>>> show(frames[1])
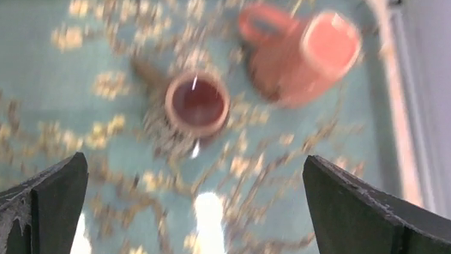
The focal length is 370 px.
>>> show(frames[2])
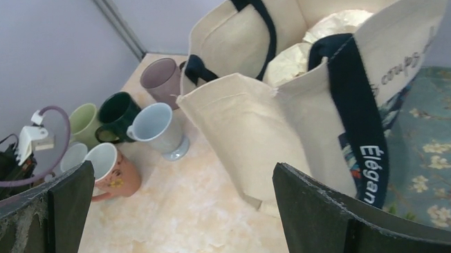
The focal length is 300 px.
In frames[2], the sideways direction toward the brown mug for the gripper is left.
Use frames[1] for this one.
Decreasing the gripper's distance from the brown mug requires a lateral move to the right.
